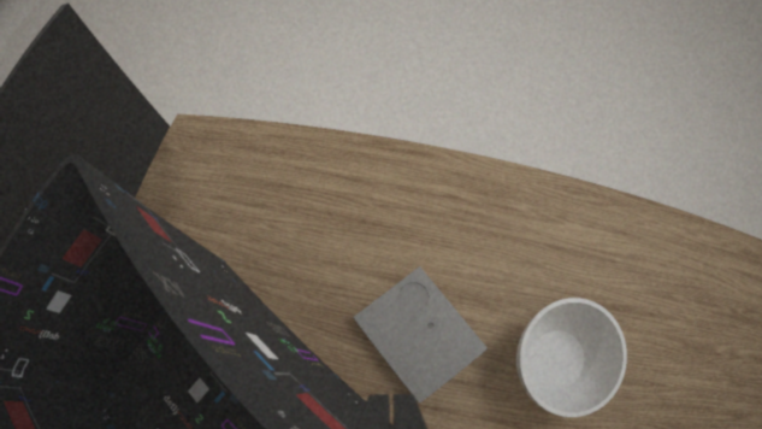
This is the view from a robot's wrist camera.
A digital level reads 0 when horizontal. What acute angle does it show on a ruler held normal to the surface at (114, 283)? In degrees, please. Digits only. 0
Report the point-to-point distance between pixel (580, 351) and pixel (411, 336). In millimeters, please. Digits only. 189
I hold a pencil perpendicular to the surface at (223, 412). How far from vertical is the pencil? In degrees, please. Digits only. 0
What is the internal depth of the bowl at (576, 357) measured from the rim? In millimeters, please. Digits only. 51
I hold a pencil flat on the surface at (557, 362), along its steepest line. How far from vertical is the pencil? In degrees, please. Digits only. 90
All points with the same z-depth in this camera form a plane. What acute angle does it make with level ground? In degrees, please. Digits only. 24
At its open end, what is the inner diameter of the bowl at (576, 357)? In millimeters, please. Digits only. 107
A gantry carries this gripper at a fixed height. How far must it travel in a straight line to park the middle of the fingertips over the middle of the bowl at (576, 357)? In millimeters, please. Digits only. 163
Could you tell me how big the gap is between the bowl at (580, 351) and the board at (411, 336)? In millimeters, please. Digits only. 31
